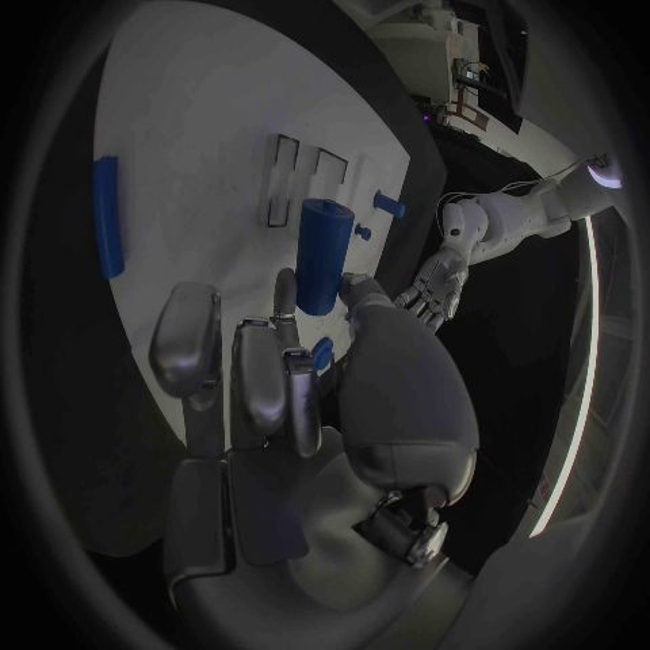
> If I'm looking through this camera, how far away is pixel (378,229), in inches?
10.6in
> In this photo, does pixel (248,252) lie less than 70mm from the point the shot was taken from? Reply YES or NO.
NO
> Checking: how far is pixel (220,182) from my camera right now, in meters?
0.095m
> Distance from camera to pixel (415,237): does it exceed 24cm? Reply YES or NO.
YES
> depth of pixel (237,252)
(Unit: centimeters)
13.0cm
